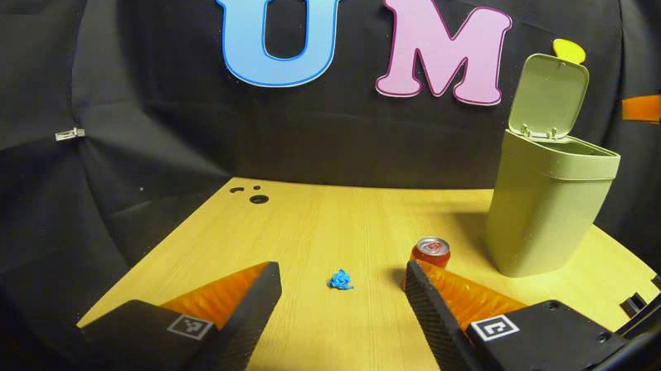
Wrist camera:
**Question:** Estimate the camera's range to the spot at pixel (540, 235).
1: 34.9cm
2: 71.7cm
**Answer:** 1

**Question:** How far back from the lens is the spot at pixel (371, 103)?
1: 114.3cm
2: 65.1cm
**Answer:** 2

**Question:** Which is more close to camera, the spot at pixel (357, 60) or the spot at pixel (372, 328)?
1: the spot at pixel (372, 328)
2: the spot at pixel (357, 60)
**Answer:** 1

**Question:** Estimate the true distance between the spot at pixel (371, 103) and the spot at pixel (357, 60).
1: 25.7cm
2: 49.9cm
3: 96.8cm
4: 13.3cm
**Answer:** 4

